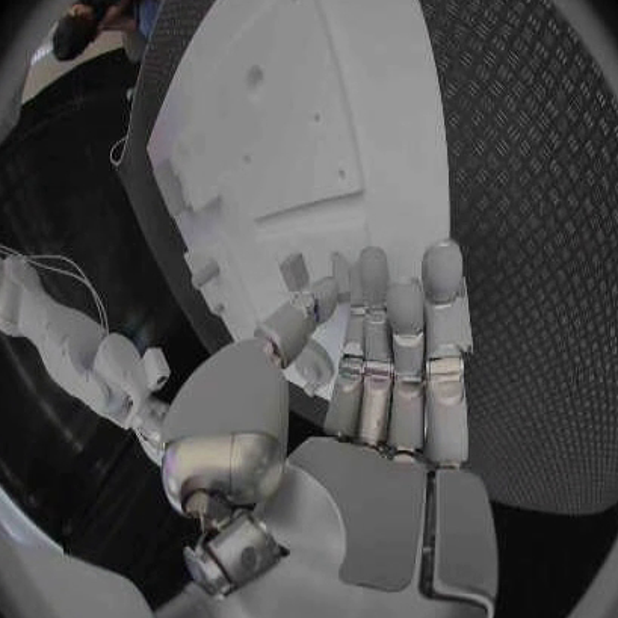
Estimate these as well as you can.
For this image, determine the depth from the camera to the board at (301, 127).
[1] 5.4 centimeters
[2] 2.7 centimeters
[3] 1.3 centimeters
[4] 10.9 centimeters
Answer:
[4] 10.9 centimeters
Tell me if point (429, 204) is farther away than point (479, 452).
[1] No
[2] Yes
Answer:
[1] No
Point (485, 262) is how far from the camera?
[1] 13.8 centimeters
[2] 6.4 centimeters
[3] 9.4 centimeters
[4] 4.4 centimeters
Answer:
[3] 9.4 centimeters
